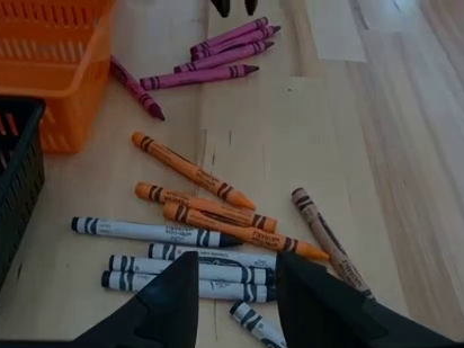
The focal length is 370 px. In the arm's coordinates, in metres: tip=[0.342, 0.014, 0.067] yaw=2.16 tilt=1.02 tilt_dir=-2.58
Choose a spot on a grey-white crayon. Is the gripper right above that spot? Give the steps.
Grey-white crayon: at (248, 317)
Where the gripper would land: (219, 343)
Error right in the image: about 0.013 m
Error up in the image: about 0.011 m
Image right, in the arm's axes = (cos(yaw), sin(yaw)) = (cos(2.16), sin(2.16)) = (-0.556, 0.831)
Image up, in the arm's axes = (-sin(yaw), cos(yaw)) = (-0.831, -0.556)
Move = error right * image right + error up * image up = 0.013 * (-0.556, 0.831) + 0.011 * (-0.831, -0.556) = (-0.016, 0.005) m
New position = tip + move = (0.342, 0.014) + (-0.016, 0.005) = (0.326, 0.019) m
Length of the move = sqrt((-0.016)^2 + 0.005^2) = 0.017 m
Lined up (within 0.02 m)? 0.017 < 0.02, so yes
